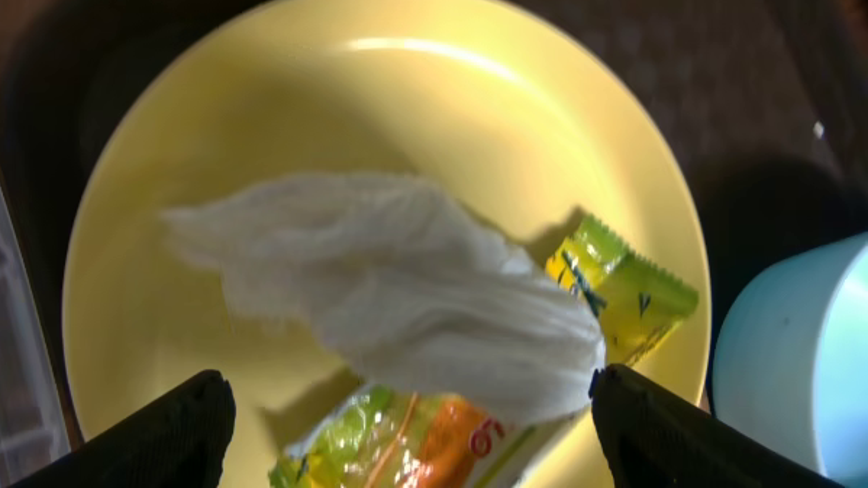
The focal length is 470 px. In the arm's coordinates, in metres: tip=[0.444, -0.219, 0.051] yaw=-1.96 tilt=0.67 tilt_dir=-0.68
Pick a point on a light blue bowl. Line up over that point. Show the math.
Light blue bowl: pixel (791, 343)
Where the gripper would land: (381, 377)
Offset right in the image ≈ 0.120 m
Offset up in the image ≈ 0.008 m
Image right, in the arm's axes = (cos(yaw), sin(yaw)) = (cos(-1.96), sin(-1.96)) = (-0.379, -0.925)
Image up, in the arm's axes = (-sin(yaw), cos(yaw)) = (0.925, -0.379)
Move = offset right · image right + offset up · image up = 0.120 · (-0.379, -0.925) + 0.008 · (0.925, -0.379) = (-0.038, -0.114) m
Target = tip + move = (0.444, -0.219) + (-0.038, -0.114) = (0.406, -0.333) m
Distance to move = √((-0.038)² + (-0.114)²) = 0.120 m
Lined up already (within 0.02 m)? 0.120 ≥ 0.02, so no
